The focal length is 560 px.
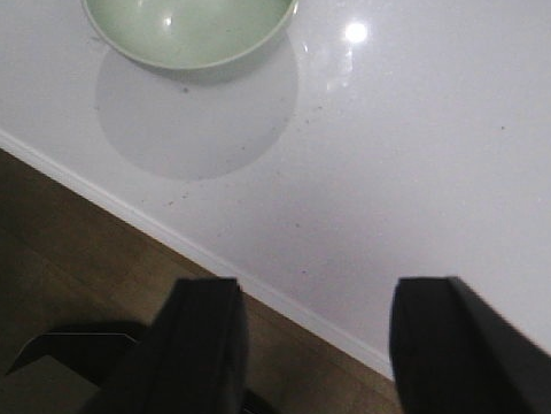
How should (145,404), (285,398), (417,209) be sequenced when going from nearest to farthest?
(145,404)
(417,209)
(285,398)

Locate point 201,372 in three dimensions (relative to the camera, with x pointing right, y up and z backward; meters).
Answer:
(-0.011, -0.024, -0.086)

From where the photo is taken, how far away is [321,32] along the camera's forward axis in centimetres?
38.3

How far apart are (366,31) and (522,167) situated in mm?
137

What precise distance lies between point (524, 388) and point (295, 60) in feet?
1.072

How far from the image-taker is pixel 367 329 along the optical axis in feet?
1.078

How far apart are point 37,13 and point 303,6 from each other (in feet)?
0.614

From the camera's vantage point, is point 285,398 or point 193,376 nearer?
point 193,376

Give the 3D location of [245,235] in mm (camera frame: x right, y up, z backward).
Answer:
(-18, -17, -348)

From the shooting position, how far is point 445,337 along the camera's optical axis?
0.092 meters

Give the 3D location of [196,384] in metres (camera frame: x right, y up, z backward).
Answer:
(-0.011, -0.025, -0.083)

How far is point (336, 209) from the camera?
34.9 centimetres

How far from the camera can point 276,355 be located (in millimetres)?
1095

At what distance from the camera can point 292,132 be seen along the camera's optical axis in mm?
364

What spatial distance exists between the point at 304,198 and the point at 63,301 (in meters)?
0.910

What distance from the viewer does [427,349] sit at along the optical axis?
0.091 metres

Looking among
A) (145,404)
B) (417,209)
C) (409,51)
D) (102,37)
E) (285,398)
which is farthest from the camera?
(285,398)

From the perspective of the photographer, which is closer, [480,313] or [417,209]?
[480,313]

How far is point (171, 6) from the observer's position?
15.11 inches

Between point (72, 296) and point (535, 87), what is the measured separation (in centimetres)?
98.8

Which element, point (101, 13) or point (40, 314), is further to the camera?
point (40, 314)

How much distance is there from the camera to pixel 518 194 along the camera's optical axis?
13.50 inches

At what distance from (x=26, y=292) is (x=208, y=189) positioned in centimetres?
91.7
